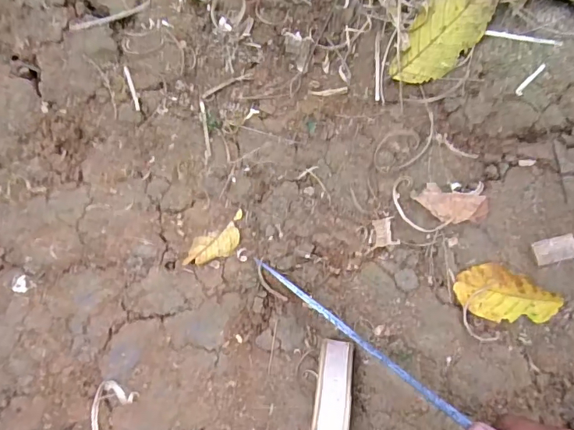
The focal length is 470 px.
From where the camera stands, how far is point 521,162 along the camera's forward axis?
0.405 m

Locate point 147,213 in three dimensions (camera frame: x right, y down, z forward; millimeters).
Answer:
(-125, -2, 424)

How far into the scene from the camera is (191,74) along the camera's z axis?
0.460m

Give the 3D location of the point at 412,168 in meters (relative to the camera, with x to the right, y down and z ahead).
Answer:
(0.112, -0.042, 0.412)

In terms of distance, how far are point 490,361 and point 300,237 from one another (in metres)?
0.189

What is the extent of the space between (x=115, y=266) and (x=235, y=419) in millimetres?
166

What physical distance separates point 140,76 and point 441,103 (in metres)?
0.287

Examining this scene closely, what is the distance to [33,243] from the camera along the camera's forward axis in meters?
0.423

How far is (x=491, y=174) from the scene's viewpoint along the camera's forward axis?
40.6 centimetres

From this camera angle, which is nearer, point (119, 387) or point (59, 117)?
point (119, 387)

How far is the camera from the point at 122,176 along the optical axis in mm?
428

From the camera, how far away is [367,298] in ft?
1.281

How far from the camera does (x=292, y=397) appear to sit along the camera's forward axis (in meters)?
0.373

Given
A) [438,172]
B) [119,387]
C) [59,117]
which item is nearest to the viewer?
[119,387]

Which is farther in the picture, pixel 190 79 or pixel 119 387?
pixel 190 79

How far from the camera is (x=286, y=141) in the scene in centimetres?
43.3

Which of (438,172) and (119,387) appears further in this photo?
(438,172)

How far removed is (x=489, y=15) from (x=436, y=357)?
0.301m

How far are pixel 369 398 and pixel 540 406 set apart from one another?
139 mm

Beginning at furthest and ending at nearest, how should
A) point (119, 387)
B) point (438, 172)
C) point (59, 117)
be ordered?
1. point (59, 117)
2. point (438, 172)
3. point (119, 387)

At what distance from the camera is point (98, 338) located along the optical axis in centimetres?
39.7

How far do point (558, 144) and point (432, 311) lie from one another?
0.188 metres

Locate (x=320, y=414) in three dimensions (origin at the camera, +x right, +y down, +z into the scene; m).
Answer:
(0.025, 0.146, 0.341)
